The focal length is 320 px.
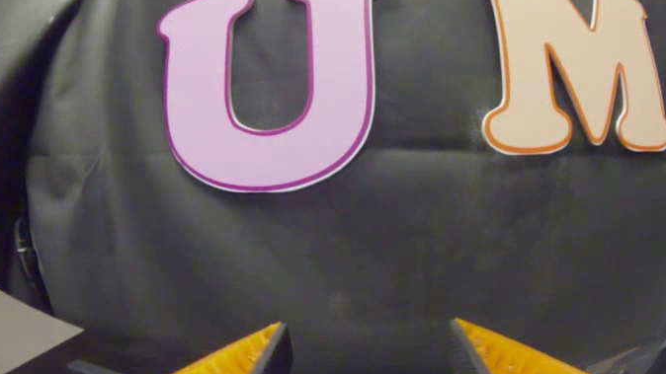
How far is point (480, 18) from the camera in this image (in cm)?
26.1

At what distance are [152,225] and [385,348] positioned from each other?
33.3cm

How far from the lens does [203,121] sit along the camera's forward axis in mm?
332

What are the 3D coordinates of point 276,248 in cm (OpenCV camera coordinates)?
(-6.1, 7.4, 33.5)

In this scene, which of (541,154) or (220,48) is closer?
(541,154)

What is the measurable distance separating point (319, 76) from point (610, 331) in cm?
52.1

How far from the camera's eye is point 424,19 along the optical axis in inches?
10.72

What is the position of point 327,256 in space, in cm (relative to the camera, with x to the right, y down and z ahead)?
(-0.7, 8.1, 32.4)

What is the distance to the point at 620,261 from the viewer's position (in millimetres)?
263

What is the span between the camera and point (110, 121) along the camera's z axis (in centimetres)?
36.2

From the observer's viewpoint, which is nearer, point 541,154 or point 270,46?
point 541,154

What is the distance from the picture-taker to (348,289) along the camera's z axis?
325 mm

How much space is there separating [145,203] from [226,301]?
17.3 centimetres

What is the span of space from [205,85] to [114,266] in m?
0.327

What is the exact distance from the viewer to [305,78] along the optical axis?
0.305 m

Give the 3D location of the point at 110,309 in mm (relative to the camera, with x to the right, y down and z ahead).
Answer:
(-383, 224, 408)

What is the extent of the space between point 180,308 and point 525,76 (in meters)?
0.517

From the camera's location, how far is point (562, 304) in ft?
0.925

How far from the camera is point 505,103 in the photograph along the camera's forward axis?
0.265 meters

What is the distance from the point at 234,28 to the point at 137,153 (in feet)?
0.687
